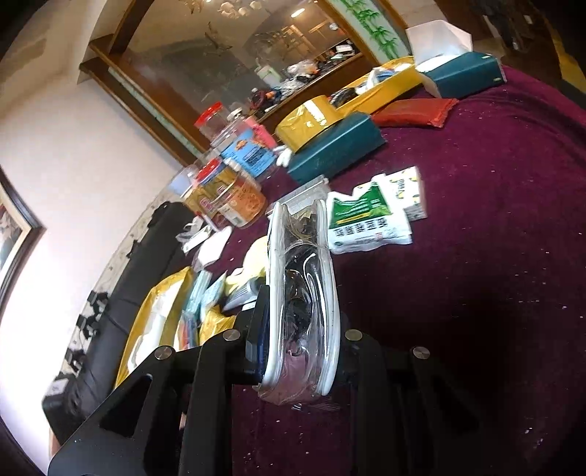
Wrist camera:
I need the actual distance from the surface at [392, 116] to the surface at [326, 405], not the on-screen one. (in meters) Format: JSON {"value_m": 0.375}
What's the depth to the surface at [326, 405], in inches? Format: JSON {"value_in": 4.8}
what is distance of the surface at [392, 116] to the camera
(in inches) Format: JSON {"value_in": 11.5}
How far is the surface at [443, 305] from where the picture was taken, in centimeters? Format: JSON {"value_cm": 11.8}
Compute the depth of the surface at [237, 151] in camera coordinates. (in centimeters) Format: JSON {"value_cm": 47.6}
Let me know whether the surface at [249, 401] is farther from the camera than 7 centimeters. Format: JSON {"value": true}
